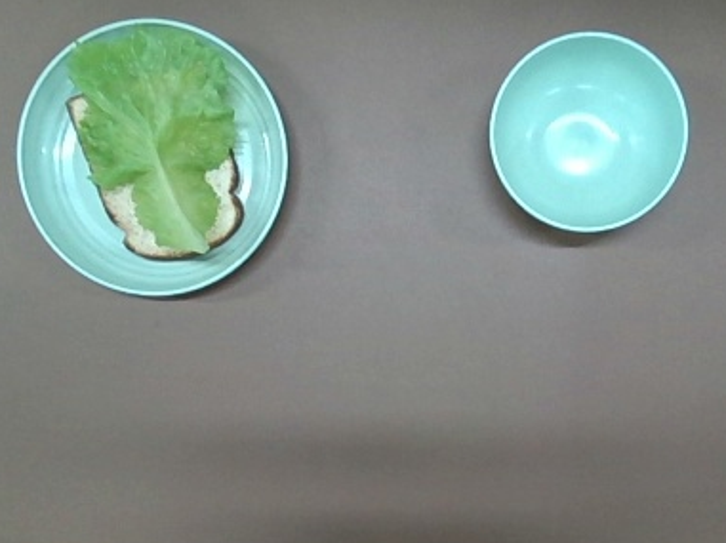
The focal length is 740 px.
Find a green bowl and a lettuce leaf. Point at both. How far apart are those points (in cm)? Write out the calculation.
Green bowl: pixel (589, 122), depth ≈ 54.0 cm
Lettuce leaf: pixel (157, 126), depth ≈ 52.6 cm
Offset in the image plane ≈ 31.2 cm
Depth offset = 54.0 - 52.6 = 1.4 cm
Straight-line distance = sqrt(offset in the image plane^2 + depth offset^2) = sqrt(31.2^2 + 1.4^2) = 31.2 cm
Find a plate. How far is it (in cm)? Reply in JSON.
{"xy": [67, 212], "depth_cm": 55.2}
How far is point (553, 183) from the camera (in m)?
0.546
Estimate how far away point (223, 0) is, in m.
0.550
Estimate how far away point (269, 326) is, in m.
0.571
